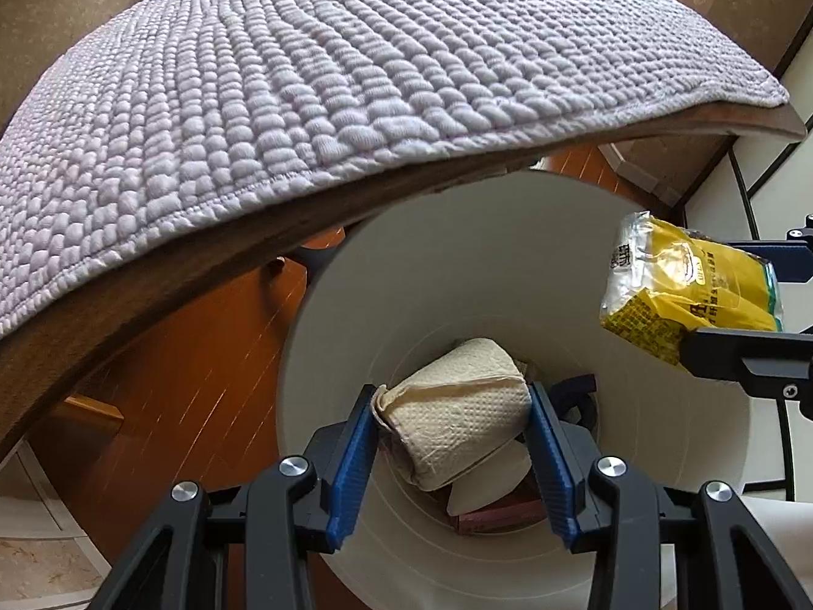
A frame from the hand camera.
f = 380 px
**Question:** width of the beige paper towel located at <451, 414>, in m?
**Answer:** 0.043 m.

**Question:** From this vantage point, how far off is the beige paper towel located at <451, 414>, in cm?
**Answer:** 9.8 cm.

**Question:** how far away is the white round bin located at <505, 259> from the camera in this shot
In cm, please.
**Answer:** 23.3 cm.

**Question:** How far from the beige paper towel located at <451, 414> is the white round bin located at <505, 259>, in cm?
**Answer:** 15.1 cm.

